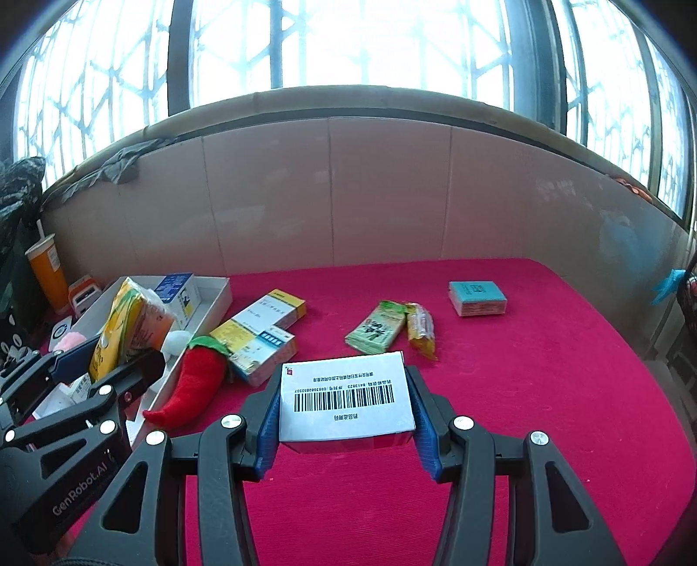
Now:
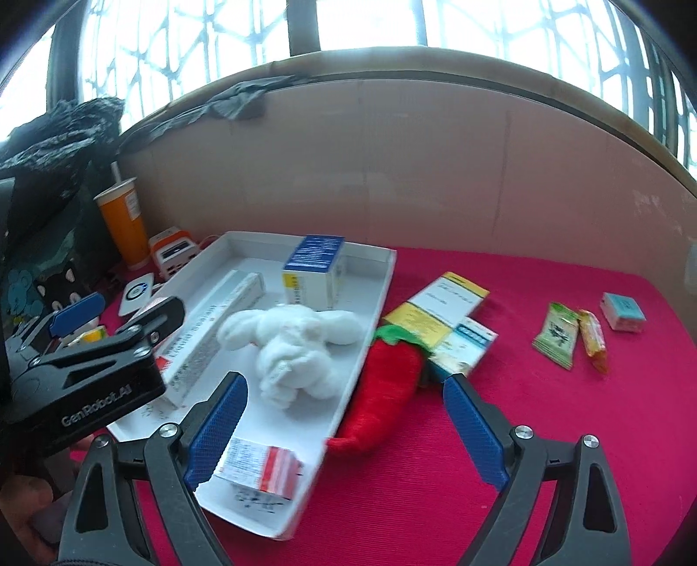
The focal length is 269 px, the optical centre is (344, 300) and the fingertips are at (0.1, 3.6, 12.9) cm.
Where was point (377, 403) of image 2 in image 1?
[182, 390]
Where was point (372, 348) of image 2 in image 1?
[185, 354]
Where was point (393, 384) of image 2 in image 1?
[194, 377]
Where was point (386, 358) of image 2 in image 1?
[189, 359]
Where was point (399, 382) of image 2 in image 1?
[199, 376]
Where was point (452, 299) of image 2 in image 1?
[267, 312]
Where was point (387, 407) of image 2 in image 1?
[190, 393]
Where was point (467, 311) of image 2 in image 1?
[276, 321]
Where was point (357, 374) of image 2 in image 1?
[175, 373]
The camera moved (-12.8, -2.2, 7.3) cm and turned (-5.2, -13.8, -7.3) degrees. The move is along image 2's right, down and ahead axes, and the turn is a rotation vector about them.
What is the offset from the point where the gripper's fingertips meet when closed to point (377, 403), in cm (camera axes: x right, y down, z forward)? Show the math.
In image 1: (182, 390)
Lens distortion: too large to triangulate
Depth ≈ 17.2 cm
Right of the camera ≈ 2.2 cm
Down from the camera ≈ 7.0 cm
From the fingertips = (right, down, depth) - fingertips = (2.2, 7.0, 17.2) - (0.1, 3.6, 12.9) = (2.1, 3.4, 4.3) cm
Between the fingers? no
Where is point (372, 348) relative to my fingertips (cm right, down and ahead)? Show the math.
In image 1: (185, 354)
Lens distortion: too large to triangulate
Depth ≈ 19.8 cm
Right of the camera = (x - centre x) * depth / focal length = (372 - 344) * 19.8 / 269 = 2.1 cm
Down from the camera = (y - centre y) * depth / focal length = (348 - 300) * 19.8 / 269 = 3.5 cm
From the fingertips = (right, down, depth) - fingertips = (2.1, 3.5, 19.8) - (0.1, 3.6, 12.9) = (2.0, -0.1, 6.9) cm
Between the fingers? no
